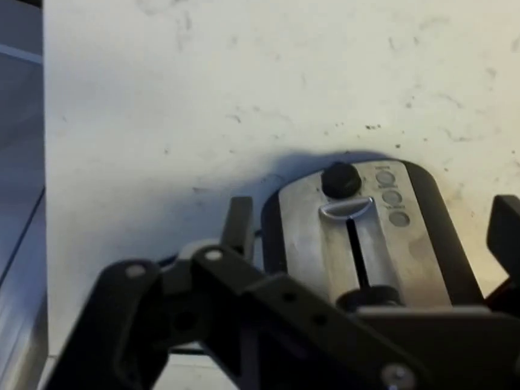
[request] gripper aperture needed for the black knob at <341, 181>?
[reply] About 2.8 centimeters.
